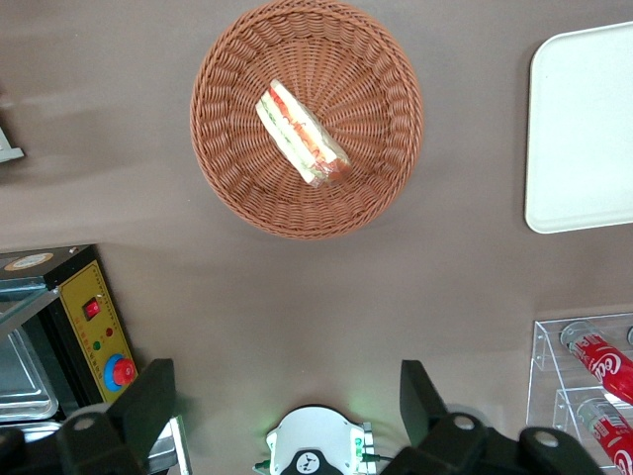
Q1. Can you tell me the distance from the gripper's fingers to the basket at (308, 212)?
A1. 40.1 cm.

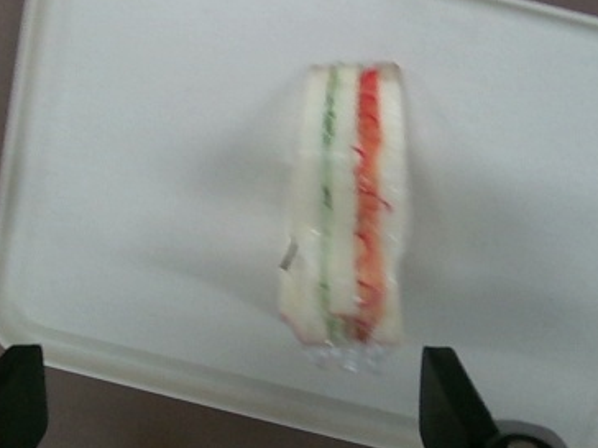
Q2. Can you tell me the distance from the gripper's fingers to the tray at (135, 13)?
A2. 22.8 cm.

